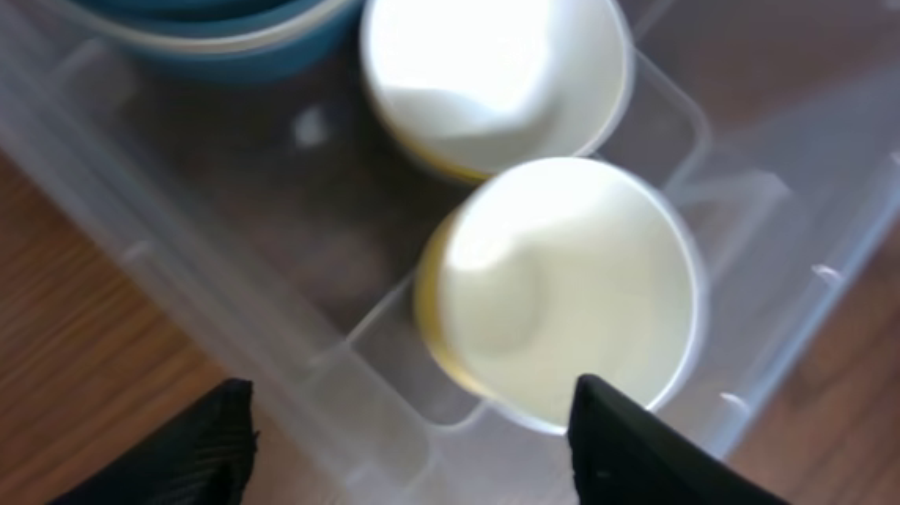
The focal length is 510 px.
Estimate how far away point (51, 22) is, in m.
0.272
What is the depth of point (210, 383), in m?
0.253
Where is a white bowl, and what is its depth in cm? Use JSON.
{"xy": [499, 49], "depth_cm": 26.1}
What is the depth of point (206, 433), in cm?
7.5
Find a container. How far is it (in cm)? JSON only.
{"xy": [247, 195], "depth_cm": 27.0}
